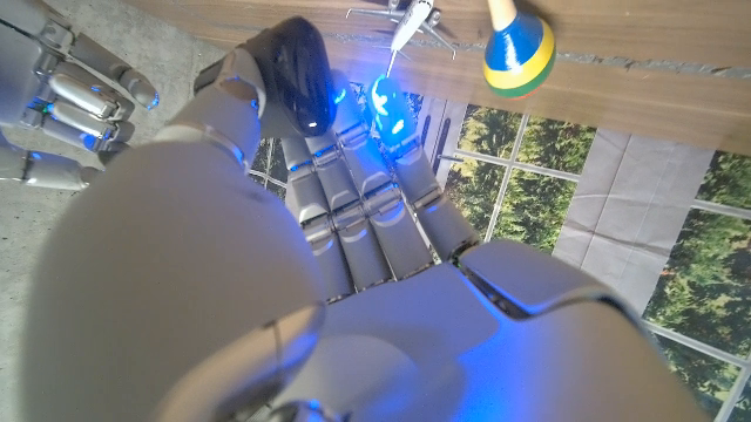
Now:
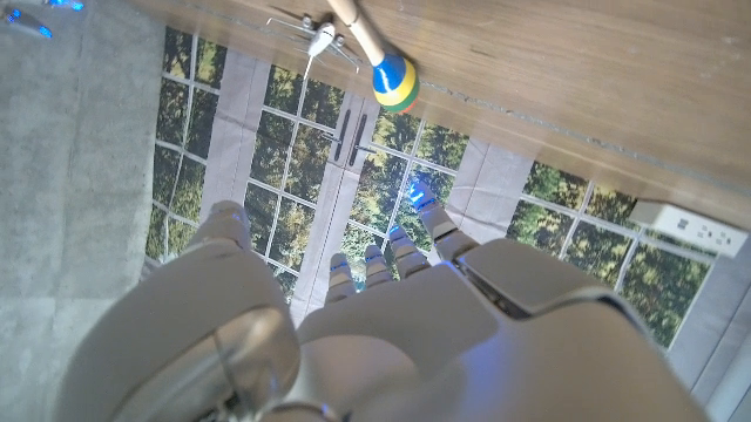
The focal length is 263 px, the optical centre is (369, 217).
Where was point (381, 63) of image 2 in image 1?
[511, 25]
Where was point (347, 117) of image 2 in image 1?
[427, 124]
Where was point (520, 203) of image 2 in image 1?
[692, 214]
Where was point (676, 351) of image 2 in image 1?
out of view
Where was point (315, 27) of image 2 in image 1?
[404, 5]
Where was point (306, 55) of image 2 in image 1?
[387, 53]
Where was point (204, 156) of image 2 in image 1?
[284, 180]
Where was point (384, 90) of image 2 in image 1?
[506, 67]
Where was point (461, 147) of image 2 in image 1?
[584, 142]
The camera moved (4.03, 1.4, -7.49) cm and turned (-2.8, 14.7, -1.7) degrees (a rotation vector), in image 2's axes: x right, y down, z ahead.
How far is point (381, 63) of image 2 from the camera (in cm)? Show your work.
Match in image 1: (511, 25)
Lens distortion: small, but non-square pixels can throw off triangulation
Depth ≈ 28.2 cm
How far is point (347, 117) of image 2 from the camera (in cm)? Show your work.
Match in image 1: (427, 124)
Lens distortion: small, but non-square pixels can throw off triangulation
Depth ≈ 67.1 cm
